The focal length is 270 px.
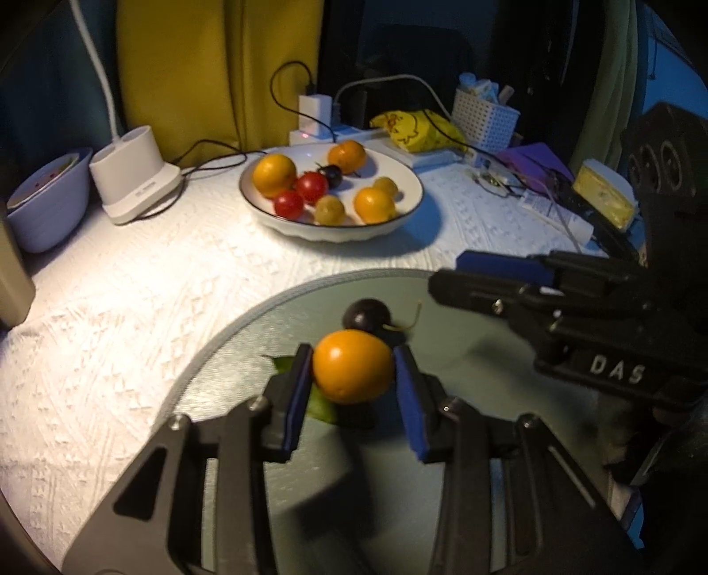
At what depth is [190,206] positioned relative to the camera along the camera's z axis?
0.24 meters

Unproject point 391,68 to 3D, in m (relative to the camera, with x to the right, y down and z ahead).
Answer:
(0.093, -0.508, 0.476)

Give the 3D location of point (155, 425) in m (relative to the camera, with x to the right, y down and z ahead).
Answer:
(-0.107, 0.076, 0.104)

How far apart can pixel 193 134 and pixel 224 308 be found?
278 millimetres

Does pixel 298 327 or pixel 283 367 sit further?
pixel 298 327

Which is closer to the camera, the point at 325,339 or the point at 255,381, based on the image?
the point at 325,339

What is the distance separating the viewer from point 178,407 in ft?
0.38

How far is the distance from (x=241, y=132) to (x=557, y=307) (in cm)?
40.4

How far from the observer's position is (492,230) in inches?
10.48

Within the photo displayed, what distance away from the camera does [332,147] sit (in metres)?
0.28

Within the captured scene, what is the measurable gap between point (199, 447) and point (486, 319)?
0.19 metres

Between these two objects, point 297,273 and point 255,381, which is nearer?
point 255,381

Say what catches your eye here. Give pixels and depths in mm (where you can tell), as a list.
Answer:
- white bowl (400, 212)
- round grey mat (464, 363): 155 mm
- green leaf (321, 405): 129 mm
- dark cherry (367, 313): 148 mm
- yellow bag (415, 128): 316 mm
- lilac bowl (44, 208)

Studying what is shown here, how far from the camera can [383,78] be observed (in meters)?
0.28

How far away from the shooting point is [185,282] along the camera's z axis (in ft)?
0.57

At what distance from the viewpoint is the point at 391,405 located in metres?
0.14

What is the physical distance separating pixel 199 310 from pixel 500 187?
1.346 feet

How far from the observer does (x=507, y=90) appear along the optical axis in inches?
13.13
